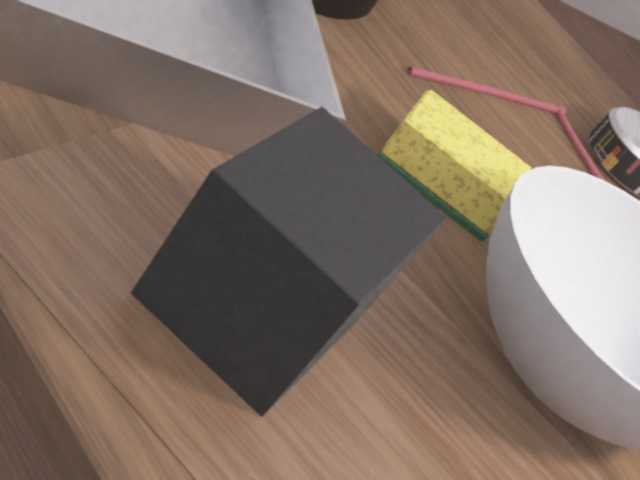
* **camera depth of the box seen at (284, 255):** 0.44 metres.
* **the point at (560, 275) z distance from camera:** 0.68 metres.
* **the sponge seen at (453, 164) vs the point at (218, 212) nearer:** The point at (218, 212).
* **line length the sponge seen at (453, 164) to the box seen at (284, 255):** 0.26 metres.
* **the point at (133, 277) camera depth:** 0.50 metres.
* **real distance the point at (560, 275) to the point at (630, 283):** 0.05 metres.
